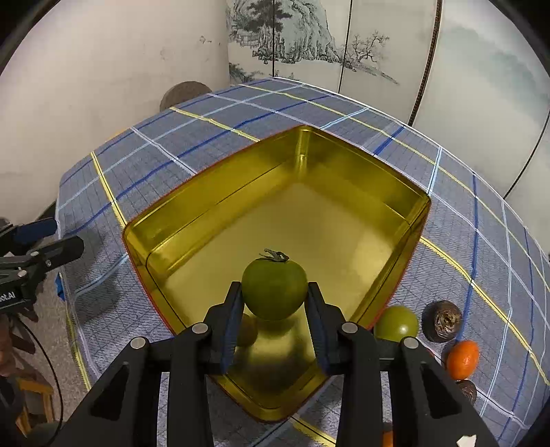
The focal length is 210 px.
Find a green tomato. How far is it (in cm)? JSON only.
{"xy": [274, 290], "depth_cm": 10.0}
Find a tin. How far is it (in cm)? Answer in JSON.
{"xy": [395, 213], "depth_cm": 20.9}
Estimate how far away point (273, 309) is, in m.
0.100
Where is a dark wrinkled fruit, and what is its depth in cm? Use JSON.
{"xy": [442, 320], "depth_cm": 12.5}
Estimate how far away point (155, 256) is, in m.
0.179
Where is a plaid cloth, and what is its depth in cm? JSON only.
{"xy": [206, 138], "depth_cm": 30.5}
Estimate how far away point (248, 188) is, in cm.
23.0
